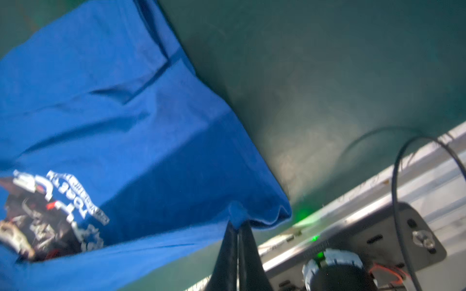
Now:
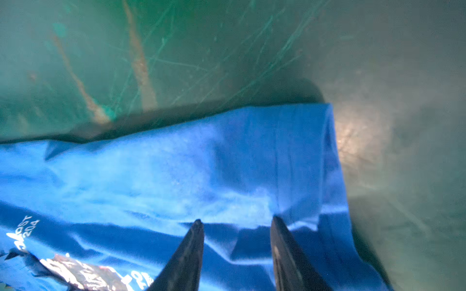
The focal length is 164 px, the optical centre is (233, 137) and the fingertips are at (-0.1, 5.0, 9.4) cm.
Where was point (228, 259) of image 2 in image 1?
[122, 105]
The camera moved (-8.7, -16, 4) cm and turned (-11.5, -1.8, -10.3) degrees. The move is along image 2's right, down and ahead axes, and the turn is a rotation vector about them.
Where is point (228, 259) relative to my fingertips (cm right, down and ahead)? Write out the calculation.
In image 1: (122, 105)
Lens distortion: small
Corrected for the turn = (122, 105) rotated by (11.5, 1.8, 10.3) degrees = (132, 50)
Parallax in y = 50 - 259 = -209 px
Pixels from centre = 50 - 137 = -87 px
Depth = (focal length · move down - pixels from centre · move ahead) / parallax = (164 · (-16) - (-87) · 4) / (-209) = (-2624 - (-348)) / (-209) = -2276 / (-209) = 10.9 cm
Right of the camera ≈ -0.3 cm
Down from the camera ≈ 7.6 cm
From the fingertips = (right, down, depth) - fingertips = (-0.3, 7.6, 10.9) - (-0.1, 5.0, 9.4) = (-0.2, 2.6, 1.5) cm
Is that point where the fingertips would close? no
